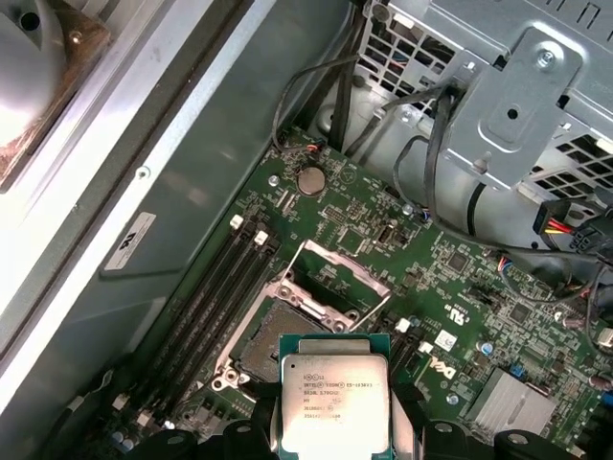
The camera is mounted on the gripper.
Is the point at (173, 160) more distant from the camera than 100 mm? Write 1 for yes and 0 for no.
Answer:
1
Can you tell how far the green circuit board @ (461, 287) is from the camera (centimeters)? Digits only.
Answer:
27.7
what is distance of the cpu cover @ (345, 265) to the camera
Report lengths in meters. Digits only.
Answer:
0.278
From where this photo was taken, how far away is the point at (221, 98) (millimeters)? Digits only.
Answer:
166
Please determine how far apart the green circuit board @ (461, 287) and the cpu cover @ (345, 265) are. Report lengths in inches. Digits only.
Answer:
3.4
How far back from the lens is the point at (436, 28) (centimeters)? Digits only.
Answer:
20.5
